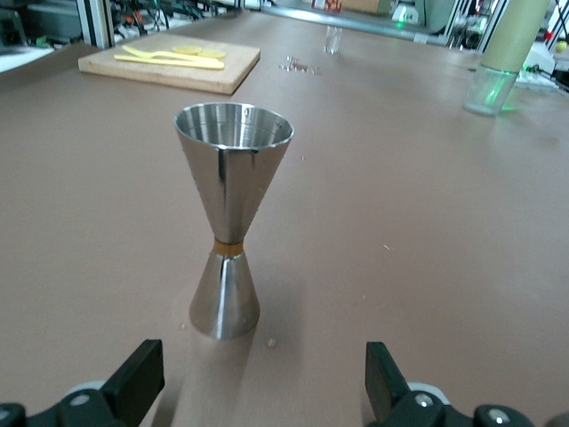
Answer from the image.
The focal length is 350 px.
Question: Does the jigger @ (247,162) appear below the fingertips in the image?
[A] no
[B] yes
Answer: A

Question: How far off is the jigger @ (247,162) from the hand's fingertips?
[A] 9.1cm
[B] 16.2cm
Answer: A

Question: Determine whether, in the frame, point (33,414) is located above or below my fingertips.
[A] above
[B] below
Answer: B

